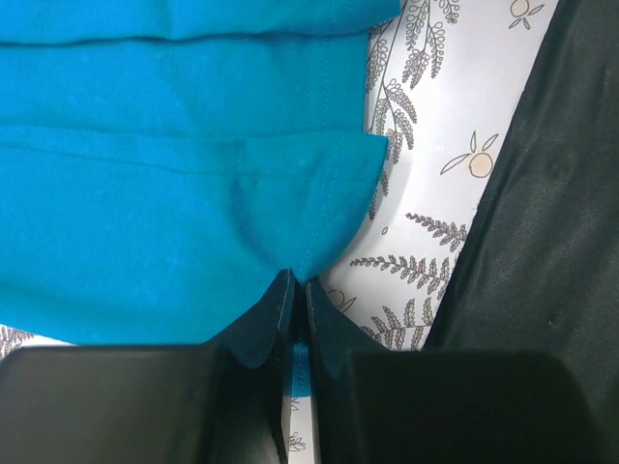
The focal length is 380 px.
pixel (x=385, y=289) distance to camera = 5.8 inches
direct distance pixel (x=228, y=285)–pixel (x=259, y=155) = 2.1 inches
pixel (x=388, y=252) camera depth = 5.7 inches
pixel (x=298, y=263) camera depth = 5.8 inches
lens-to-pixel (x=228, y=285) distance = 6.2 inches
pixel (x=259, y=155) distance from viewpoint = 5.7 inches
